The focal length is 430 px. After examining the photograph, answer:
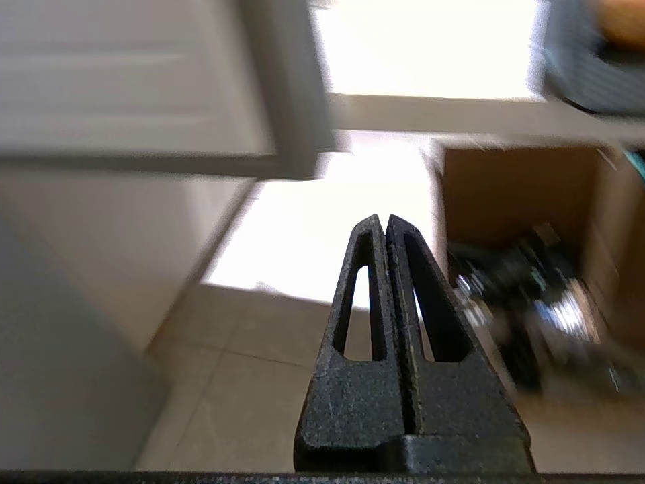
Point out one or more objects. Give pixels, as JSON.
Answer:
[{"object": "tiled floor", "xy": [252, 376]}, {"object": "cardboard box", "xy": [521, 188]}]

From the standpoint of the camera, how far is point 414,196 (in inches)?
54.25

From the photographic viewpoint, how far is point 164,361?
1.163 meters

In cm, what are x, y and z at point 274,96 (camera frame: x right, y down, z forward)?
(-3.3, -10.1, 30.2)

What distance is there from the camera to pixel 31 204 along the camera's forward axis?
2.336 feet

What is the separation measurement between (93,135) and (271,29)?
17.9 cm

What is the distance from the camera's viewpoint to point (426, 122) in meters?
0.347

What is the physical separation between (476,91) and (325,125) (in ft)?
0.421

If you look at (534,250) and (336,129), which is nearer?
(336,129)

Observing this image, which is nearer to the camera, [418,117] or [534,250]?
[418,117]

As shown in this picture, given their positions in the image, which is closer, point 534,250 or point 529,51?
point 529,51

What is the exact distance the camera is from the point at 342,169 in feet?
4.960

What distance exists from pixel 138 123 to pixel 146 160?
0.038 meters

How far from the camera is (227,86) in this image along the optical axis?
0.959 feet

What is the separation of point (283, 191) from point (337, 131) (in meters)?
1.140

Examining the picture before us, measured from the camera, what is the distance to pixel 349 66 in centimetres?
41.1

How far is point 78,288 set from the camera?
2.398 feet

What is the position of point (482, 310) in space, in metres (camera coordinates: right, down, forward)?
(0.383, 0.164, 1.006)
